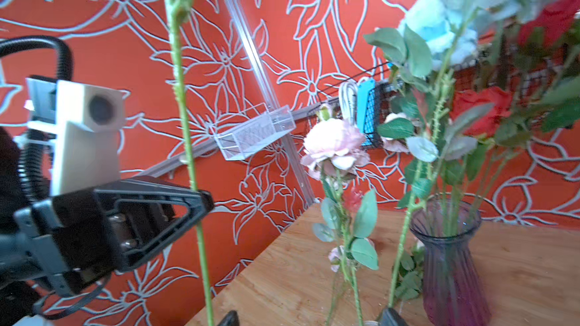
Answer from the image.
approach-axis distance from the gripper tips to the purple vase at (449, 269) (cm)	20
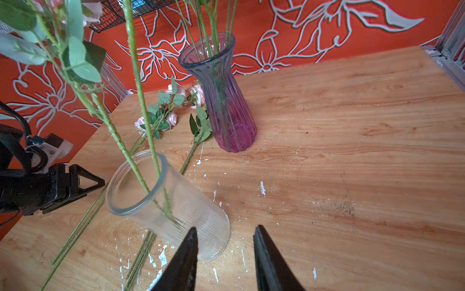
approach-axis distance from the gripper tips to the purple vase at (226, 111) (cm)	25
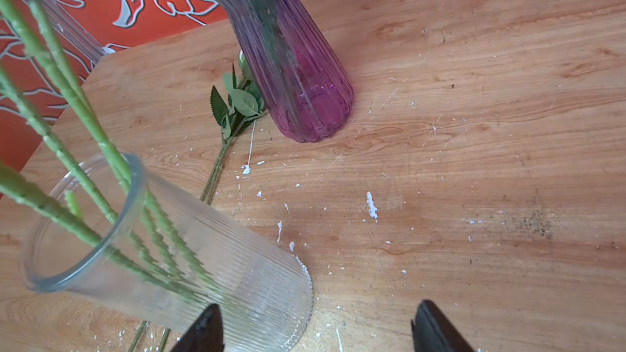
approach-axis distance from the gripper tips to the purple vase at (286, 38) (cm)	24
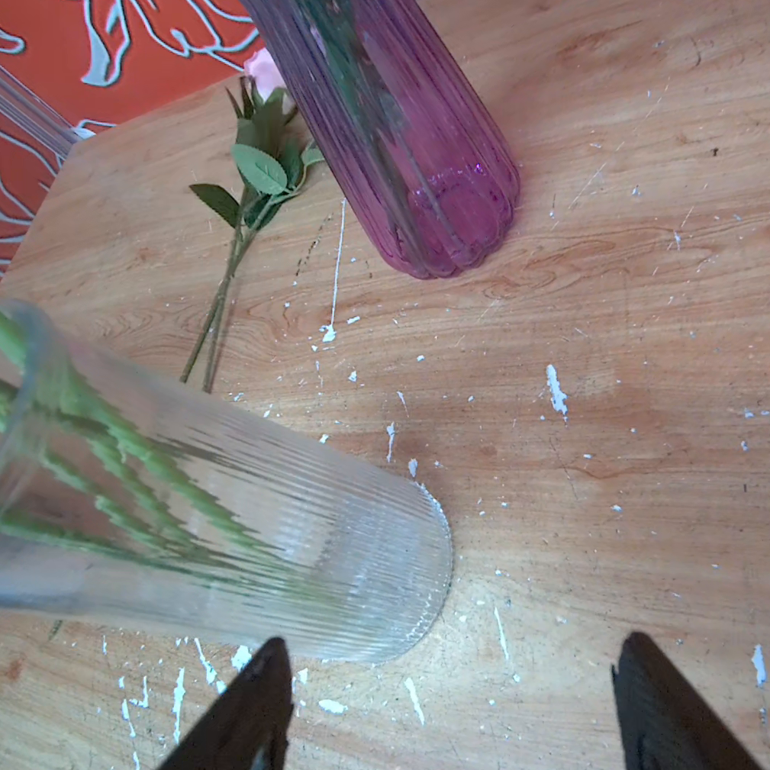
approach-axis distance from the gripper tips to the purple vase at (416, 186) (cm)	23
